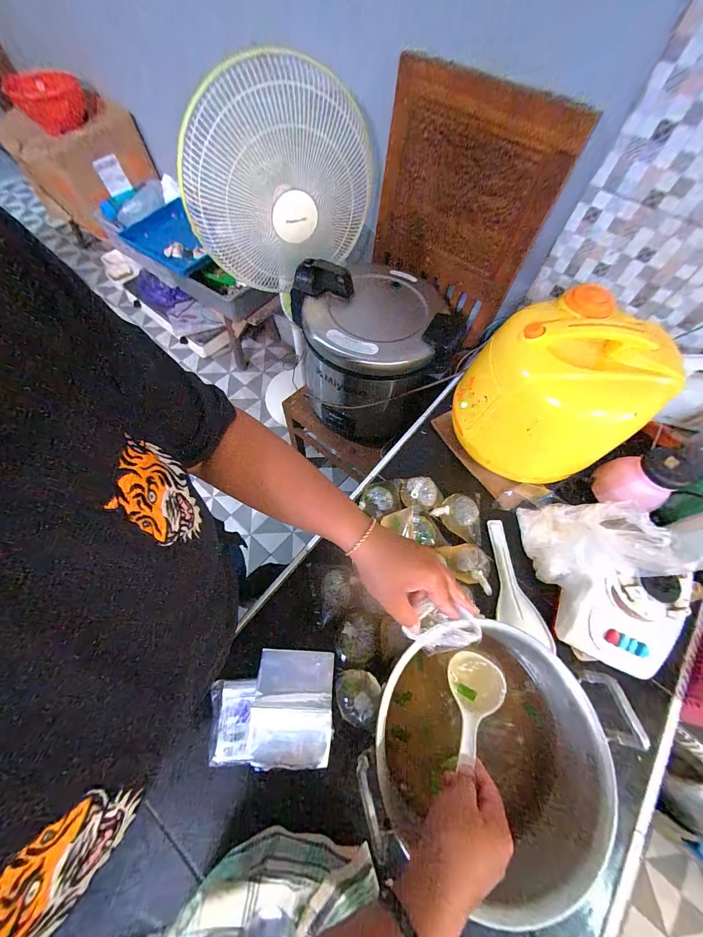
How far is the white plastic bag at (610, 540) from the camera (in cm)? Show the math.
Edge pixels: (524, 549), (679, 536)
Physical size ≈ 25.8 cm
Size in the image = √((679 - 524)² + (549 - 536)²) = 156 px
Focal length ≈ 320 px
Depth = focal length · physical size / size in the image = 320 · 25.8 / 156 = 52.9 cm
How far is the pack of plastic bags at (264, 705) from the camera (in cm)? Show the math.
Edge pixels: (213, 710), (332, 710)
Physical size ≈ 18.0 cm
Size in the image = 332 - 213 = 119 px
Depth = focal length · physical size / size in the image = 320 · 18.0 / 119 = 48.4 cm
